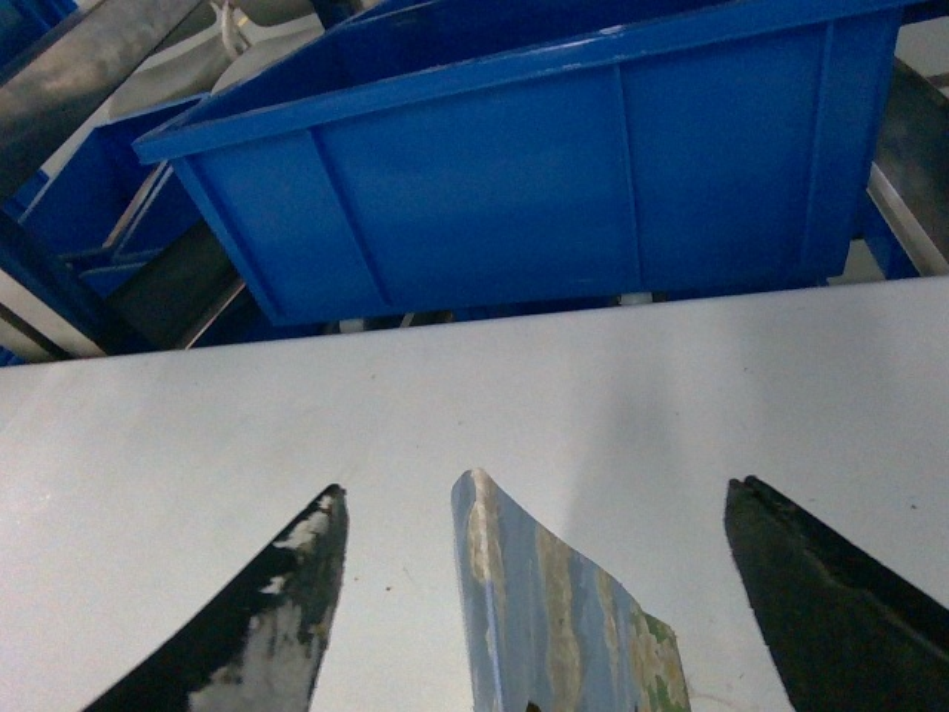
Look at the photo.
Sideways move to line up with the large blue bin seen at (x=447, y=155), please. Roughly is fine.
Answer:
It's 3 centimetres to the left.
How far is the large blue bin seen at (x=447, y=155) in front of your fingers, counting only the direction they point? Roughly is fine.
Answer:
The large blue bin seen at (x=447, y=155): 31 centimetres.
